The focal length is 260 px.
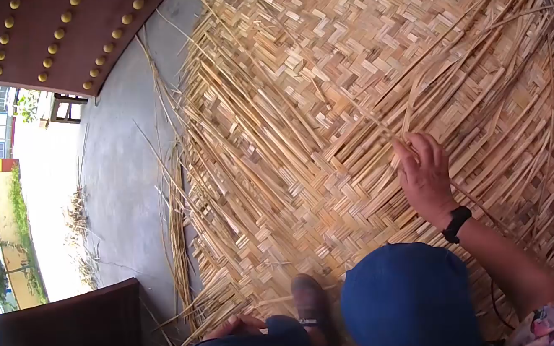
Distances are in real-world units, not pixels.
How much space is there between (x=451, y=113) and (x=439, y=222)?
0.266 metres

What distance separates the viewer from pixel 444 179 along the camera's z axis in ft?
1.243

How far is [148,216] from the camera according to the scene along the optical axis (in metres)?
1.007

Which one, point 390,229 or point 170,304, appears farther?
point 170,304

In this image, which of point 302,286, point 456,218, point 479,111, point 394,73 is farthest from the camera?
point 302,286

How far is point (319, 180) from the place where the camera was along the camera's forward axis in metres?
0.614

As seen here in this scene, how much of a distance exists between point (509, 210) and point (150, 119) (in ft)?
4.025

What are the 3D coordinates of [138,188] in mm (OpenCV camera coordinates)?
(-623, 72, 1039)

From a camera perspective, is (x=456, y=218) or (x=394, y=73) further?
(x=394, y=73)

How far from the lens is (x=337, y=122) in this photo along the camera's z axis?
59.8 centimetres

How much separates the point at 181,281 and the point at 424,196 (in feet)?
2.976

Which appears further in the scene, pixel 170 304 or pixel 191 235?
pixel 170 304

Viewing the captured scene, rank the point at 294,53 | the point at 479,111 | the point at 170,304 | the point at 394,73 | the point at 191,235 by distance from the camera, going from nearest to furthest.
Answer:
the point at 479,111 → the point at 394,73 → the point at 294,53 → the point at 191,235 → the point at 170,304

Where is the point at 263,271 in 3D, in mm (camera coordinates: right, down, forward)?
(-43, 282, 700)

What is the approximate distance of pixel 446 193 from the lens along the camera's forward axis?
0.374 m

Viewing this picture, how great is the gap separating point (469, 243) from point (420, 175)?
0.483ft

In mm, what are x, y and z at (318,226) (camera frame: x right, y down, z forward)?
(100, 131, 621)

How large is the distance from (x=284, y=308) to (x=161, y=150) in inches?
27.67

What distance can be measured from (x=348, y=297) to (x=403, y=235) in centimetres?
36.0

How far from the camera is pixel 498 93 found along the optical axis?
39.6cm

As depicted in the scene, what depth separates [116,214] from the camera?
1.179 meters

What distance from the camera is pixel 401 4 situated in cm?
49.8

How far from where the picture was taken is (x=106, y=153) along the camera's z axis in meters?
1.227
